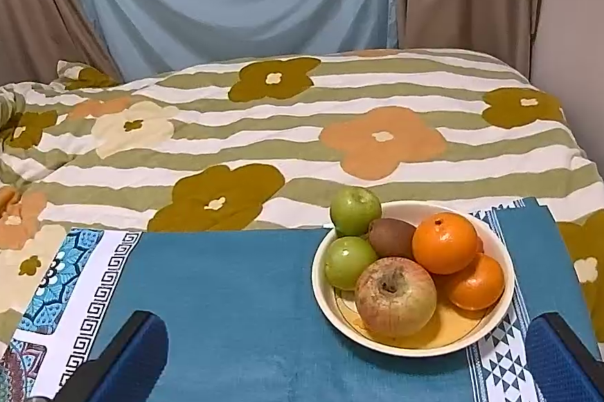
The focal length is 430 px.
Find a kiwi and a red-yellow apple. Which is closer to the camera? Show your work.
Kiwi: at (391, 236), depth ~ 40.0 cm
Red-yellow apple: at (395, 297), depth ~ 34.6 cm
Comparison: 34.6 < 40.0
Closer to the camera: red-yellow apple
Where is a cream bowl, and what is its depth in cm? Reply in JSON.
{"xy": [494, 315], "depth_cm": 35.4}
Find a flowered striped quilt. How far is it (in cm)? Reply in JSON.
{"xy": [273, 138], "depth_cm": 100.8}
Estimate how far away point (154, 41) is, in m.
1.55
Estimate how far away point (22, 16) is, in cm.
127.6
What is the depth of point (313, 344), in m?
0.39
